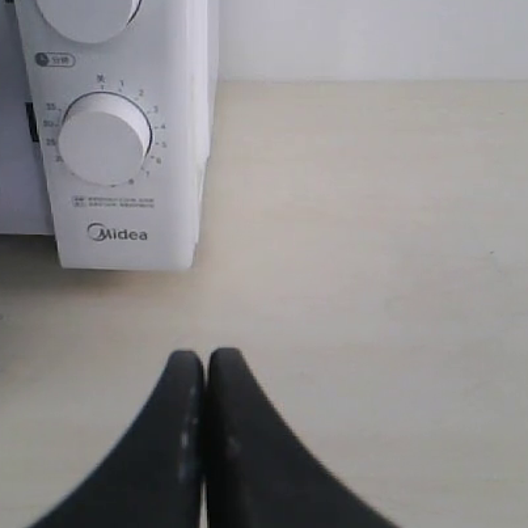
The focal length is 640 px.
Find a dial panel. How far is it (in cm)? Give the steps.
Position in the image: (105, 139)
Endpoints: (90, 183), (119, 96)
Size in pixels = √((119 - 90)² + (183 - 96)²) = 92 px
Physical size ≈ 4.9 cm
Distance = focal length × physical size / size in pixels = 640 × 4.9 / 92 = 34.1 cm
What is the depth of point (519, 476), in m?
0.300
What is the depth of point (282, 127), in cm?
58.7
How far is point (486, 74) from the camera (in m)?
0.655
